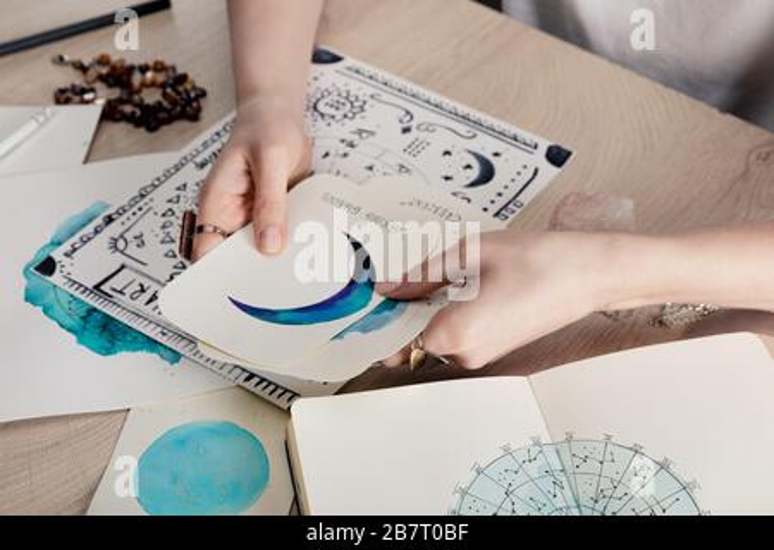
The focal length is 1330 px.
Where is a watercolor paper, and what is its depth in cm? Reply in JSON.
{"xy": [200, 459], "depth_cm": 71.2}
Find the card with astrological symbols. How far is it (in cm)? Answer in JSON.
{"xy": [346, 148], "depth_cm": 87.7}
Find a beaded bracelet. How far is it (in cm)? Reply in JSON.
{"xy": [131, 91], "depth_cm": 91.4}
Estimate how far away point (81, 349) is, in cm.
76.0
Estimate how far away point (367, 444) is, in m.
0.693
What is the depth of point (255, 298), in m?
0.746
